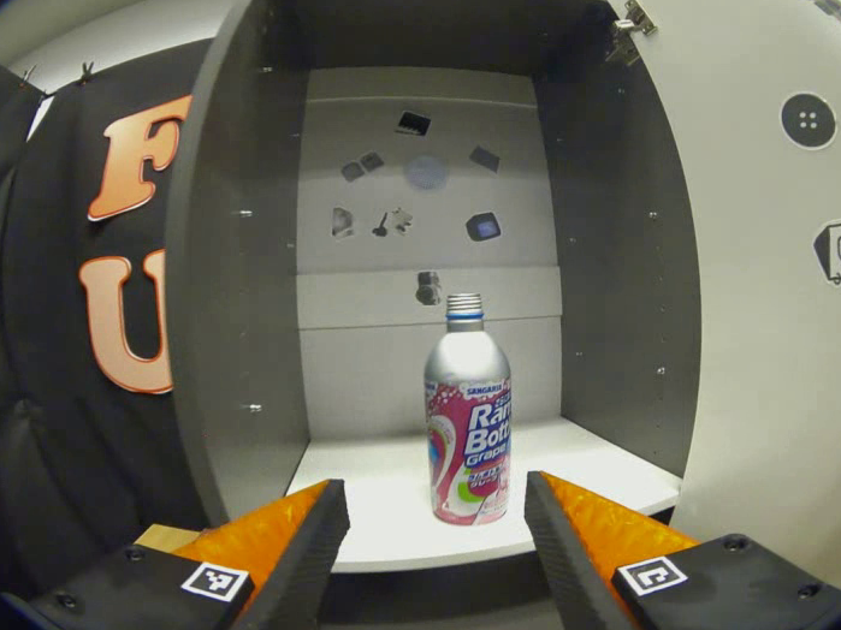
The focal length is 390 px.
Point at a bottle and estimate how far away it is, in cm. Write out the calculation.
Location: (466, 374)
Edges: (426, 410), (510, 408)
Apparent span = √((510 - 426)² + (410 - 408)²) = 84 px
Physical span ≈ 5.9 cm
Distance = focal length × physical span / apparent span = 390 × 5.9 / 84 = 27.4 cm
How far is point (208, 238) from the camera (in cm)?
20.5
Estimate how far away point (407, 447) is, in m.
0.445
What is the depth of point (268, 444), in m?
0.293
